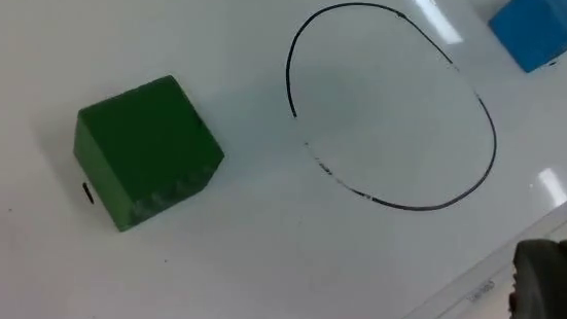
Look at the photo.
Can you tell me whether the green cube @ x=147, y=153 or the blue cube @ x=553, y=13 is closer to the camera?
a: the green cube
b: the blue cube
a: the green cube
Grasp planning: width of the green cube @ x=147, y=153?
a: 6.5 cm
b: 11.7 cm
a: 6.5 cm
